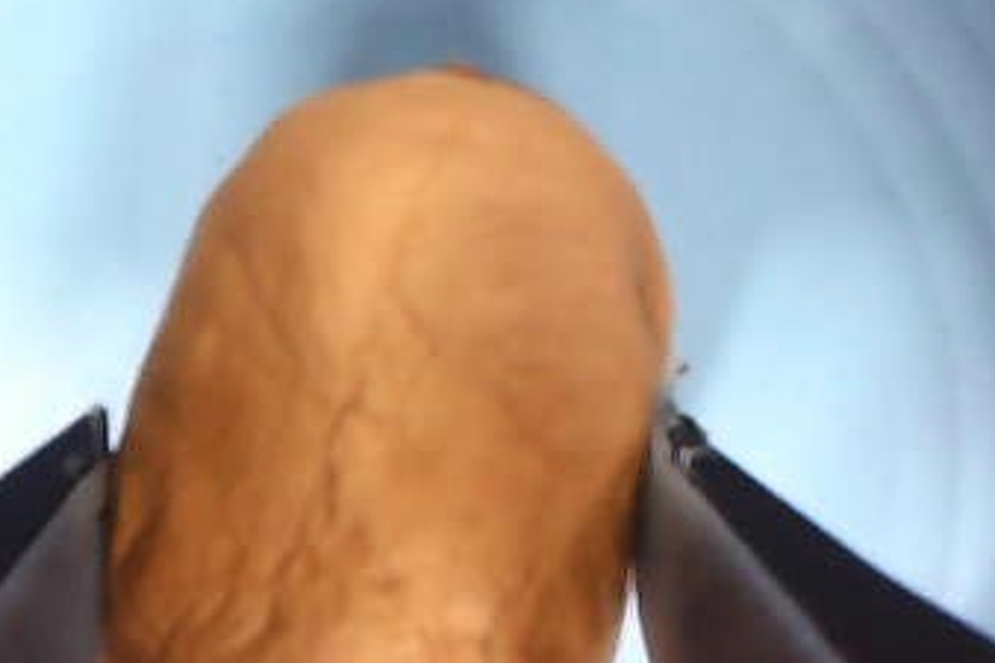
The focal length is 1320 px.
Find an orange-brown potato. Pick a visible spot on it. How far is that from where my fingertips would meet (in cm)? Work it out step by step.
Where the fingertips would meet: pixel (375, 443), depth ≈ 13.4 cm
Orange-brown potato: pixel (384, 455), depth ≈ 10.7 cm
Forward = object depth - fingertip depth = 10.7 - 13.4 = -2.7 cm
Right of the fingertips ≈ 0.1 cm
Down from the fingertips ≈ -0.4 cm
Straight-line distance = √(forward² + right² + down²) = √((-2.7)² + 0.1² + (-0.4)²) = 2.7 cm
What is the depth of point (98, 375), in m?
0.171
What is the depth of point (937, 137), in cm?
15.7
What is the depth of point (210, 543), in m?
0.110
